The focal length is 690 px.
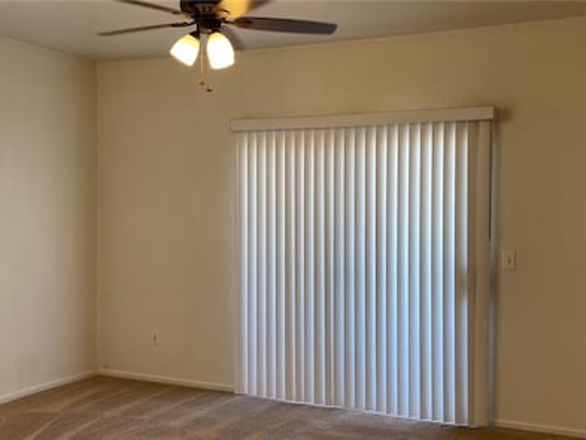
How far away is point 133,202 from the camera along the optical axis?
17.9 feet

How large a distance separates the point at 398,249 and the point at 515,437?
52.1 inches

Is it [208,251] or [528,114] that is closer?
[528,114]

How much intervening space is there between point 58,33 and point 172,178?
1.30 metres

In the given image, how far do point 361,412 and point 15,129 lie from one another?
3.05 metres

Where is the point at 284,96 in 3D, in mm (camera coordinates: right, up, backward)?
(-62, 868, -4852)

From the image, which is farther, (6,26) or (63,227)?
(63,227)

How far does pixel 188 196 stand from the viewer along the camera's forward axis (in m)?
5.23

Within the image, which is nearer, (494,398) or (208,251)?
(494,398)

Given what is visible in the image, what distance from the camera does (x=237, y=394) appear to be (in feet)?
16.4

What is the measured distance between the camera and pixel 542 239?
4.13 meters

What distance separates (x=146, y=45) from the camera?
4.88 m

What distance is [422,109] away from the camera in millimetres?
4347

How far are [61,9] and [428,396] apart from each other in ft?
10.5

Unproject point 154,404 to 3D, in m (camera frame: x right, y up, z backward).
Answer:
(-0.94, -1.26, -4.75)

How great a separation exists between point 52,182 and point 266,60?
1816 millimetres

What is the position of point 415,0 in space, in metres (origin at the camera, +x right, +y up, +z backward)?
(0.67, 1.20, -3.75)

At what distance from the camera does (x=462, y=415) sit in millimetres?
4258

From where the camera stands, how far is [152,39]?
4688 mm

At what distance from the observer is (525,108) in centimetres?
415

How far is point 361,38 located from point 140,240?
90.9 inches
